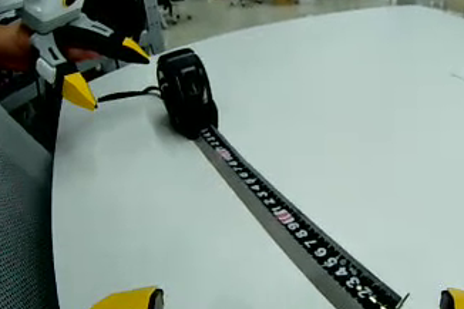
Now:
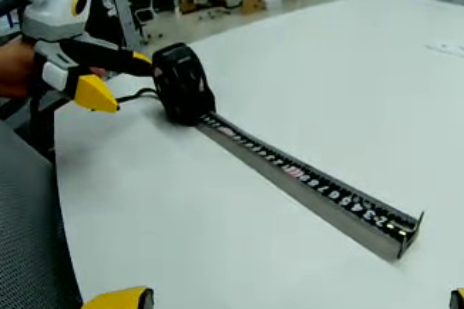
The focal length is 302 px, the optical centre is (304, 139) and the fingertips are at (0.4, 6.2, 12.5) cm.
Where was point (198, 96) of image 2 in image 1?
[201, 107]
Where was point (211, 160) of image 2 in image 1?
[204, 179]
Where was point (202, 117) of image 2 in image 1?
[203, 131]
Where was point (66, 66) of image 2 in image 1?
[54, 63]
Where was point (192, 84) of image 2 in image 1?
[194, 96]
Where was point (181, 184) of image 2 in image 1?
[169, 204]
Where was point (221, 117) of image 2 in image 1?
[221, 135]
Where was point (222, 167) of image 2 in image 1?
[213, 193]
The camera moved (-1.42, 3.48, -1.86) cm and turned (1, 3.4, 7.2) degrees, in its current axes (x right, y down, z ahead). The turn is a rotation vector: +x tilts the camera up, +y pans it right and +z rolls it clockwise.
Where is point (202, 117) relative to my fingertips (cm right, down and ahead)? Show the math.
Match in image 1: (203, 131)
Lens distortion: small
Corrected for the turn = (203, 131) rotated by (-1, -3.4, -7.2) degrees = (183, 150)
Parallax in y = 150 − 117 = 33 px
Pixels from centre = 150 − 139 = 11 px
Depth = (focal length × move down − pixels from centre × move ahead) ÷ parallax = (302 × 3.48 − 11 × (-1.86)) ÷ 33 = (1050.96 − (-20.46)) ÷ 33 = 1071.42 ÷ 33 = 32.5 cm
Right of the camera ≈ -11.4 cm
Down from the camera ≈ -2.5 cm
From the fingertips = (right, down, depth) − fingertips = (-11.4, -2.5, 32.5) − (0.4, 6.2, 12.5) = (-11.8, -8.7, 20.0) cm
Would the fingertips close on that exact spot? no
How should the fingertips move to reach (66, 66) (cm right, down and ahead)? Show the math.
Match in image 1: (54, 63)
Lens distortion: too large to triangulate
Depth ≈ 20.1 cm
Right of the camera ≈ -21.2 cm
Down from the camera ≈ -6.5 cm
From the fingertips = (right, down, depth) − fingertips = (-21.2, -6.5, 20.1) − (0.4, 6.2, 12.5) = (-21.6, -12.7, 7.6) cm
Would the fingertips close on that exact spot? no
